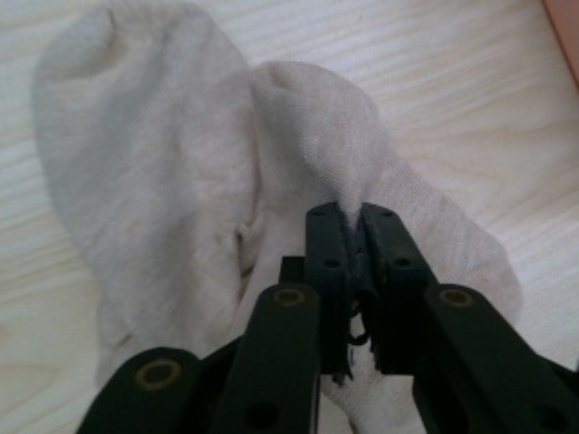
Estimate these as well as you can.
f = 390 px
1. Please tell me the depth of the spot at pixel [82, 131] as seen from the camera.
14.5cm.
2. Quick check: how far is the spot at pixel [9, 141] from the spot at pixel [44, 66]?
3.0cm.
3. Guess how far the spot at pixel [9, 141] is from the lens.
14.7cm.
